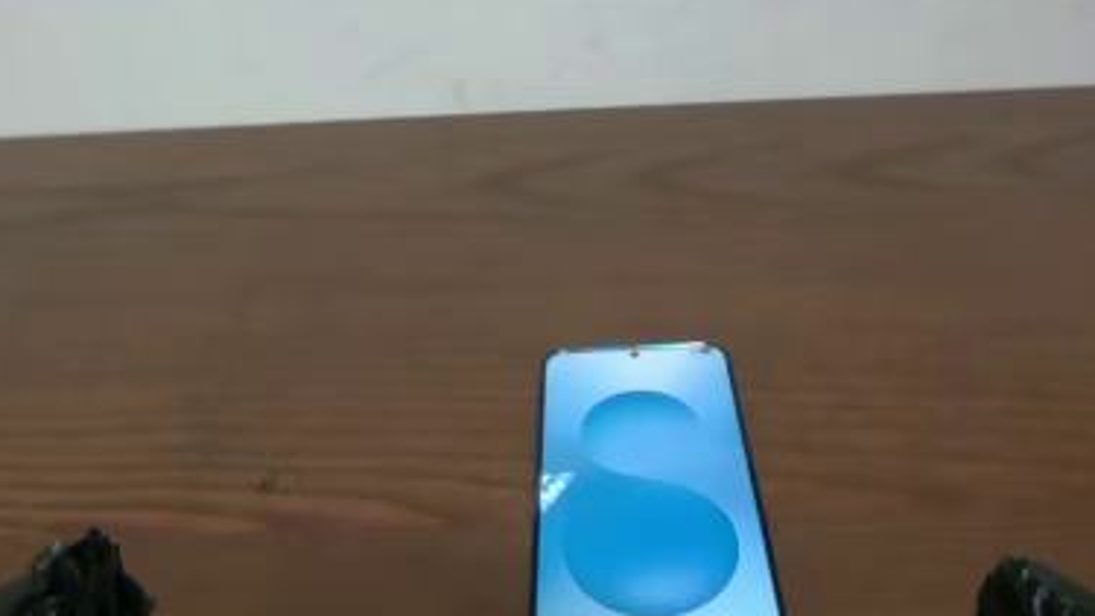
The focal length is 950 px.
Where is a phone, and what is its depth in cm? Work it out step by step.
Pixel: (658, 611)
Endpoints: (535, 534), (763, 526)
Size in pixels = √((763 − 535)² + (534 − 526)²) = 228 px
Physical size ≈ 7.3 cm
Depth = focal length × physical size / size in pixels = 950 × 7.3 / 228 = 30.4 cm
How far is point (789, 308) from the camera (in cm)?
41.9
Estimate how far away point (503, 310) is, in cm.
42.7
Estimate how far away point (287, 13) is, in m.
0.575
